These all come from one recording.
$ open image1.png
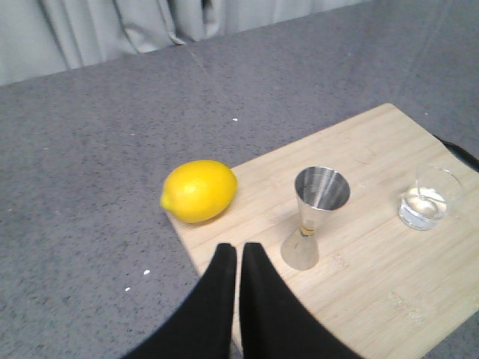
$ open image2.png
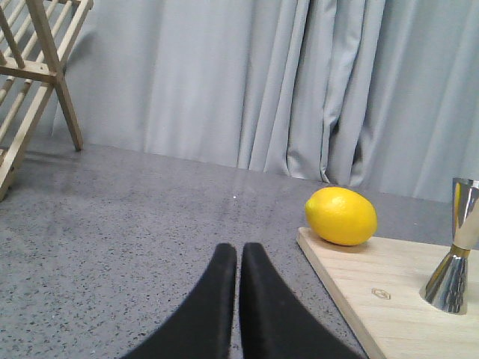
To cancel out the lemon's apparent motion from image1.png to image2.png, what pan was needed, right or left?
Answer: right
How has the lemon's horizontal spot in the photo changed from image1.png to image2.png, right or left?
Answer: right
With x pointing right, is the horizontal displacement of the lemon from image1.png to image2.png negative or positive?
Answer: positive
